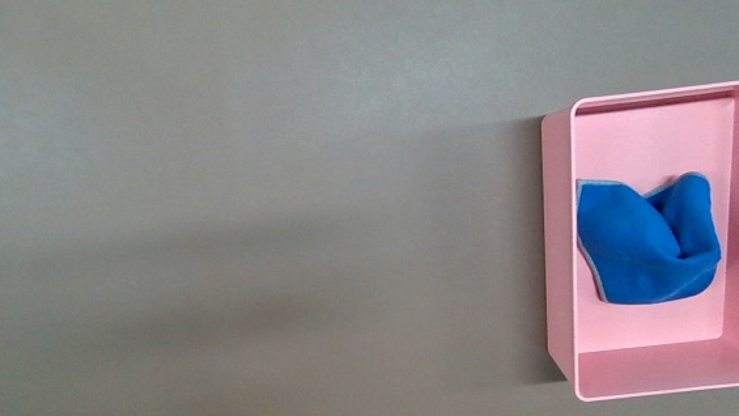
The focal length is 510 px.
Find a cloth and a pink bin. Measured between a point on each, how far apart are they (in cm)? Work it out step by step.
Cloth: at (650, 246), depth ≈ 54.3 cm
Pink bin: at (641, 139), depth ≈ 59.4 cm
Offset in the image plane ≈ 13.0 cm
Depth offset = 59.4 - 54.3 = 5.1 cm
Total distance = √(offset in the image plane² + depth offset²) = √(13.0² + 5.1²) = 14.0 cm
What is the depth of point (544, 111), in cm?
58.6
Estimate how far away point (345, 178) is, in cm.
60.5
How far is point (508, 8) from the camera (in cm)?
56.1
